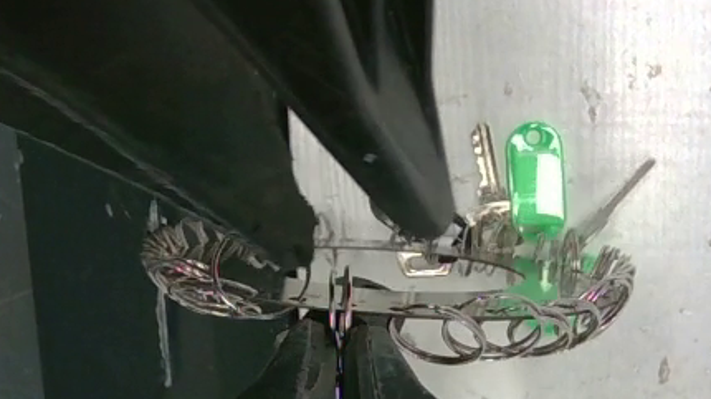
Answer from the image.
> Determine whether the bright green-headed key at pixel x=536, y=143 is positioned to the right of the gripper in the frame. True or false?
true
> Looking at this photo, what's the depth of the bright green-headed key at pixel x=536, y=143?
about 11.5 inches
